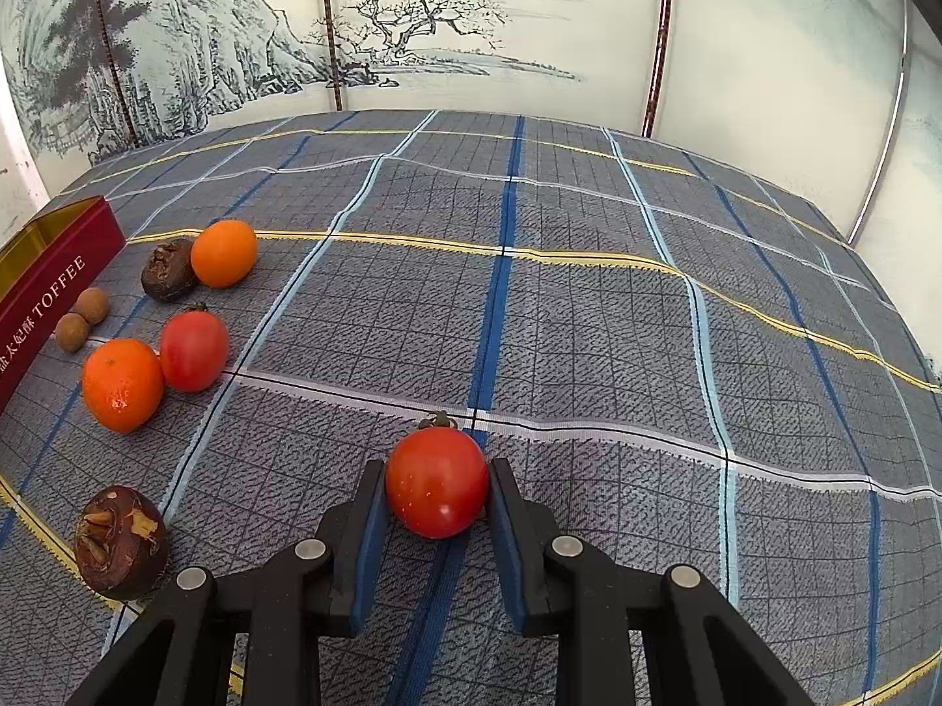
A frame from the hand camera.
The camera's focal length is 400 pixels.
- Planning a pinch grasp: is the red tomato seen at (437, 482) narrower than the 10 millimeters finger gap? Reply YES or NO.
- NO.
